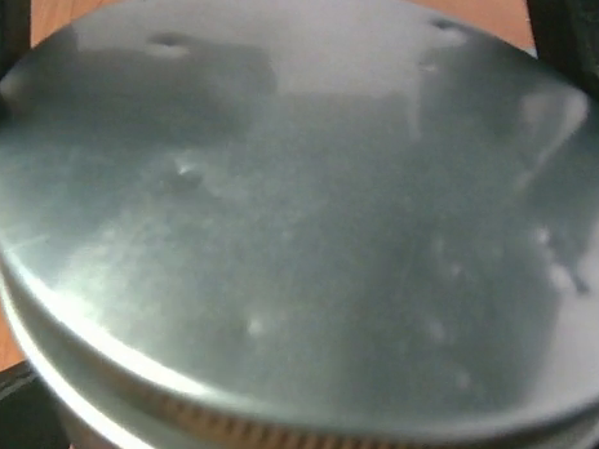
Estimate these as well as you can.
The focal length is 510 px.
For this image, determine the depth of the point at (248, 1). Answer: Roughly 7.8 cm
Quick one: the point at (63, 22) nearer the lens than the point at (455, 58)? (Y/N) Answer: N
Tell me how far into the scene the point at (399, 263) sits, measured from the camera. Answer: Roughly 4.5 cm
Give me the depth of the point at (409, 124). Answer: Roughly 6.1 cm
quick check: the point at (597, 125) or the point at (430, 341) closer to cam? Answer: The point at (430, 341)
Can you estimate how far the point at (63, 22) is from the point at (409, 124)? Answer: Roughly 26.9 cm
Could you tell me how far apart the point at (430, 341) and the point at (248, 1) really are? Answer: Roughly 6.1 cm
